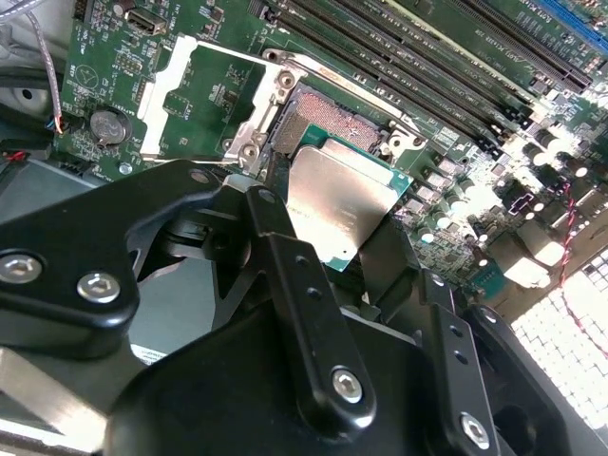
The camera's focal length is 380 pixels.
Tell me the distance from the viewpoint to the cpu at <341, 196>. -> The depth is 146 mm.
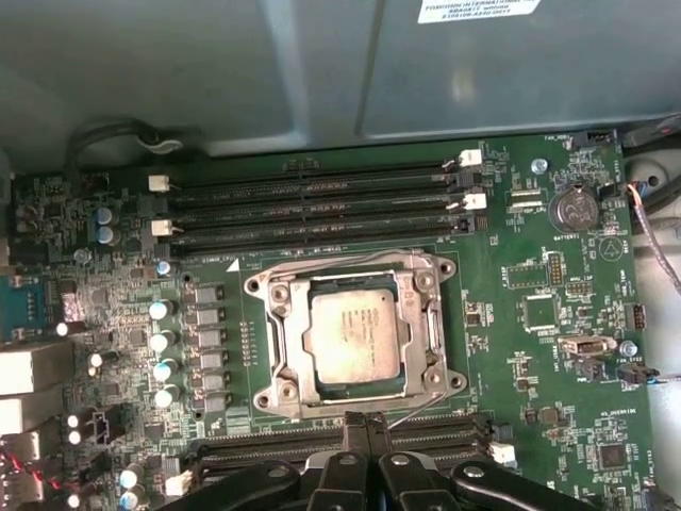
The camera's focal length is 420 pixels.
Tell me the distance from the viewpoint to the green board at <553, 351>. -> The depth is 207 mm.
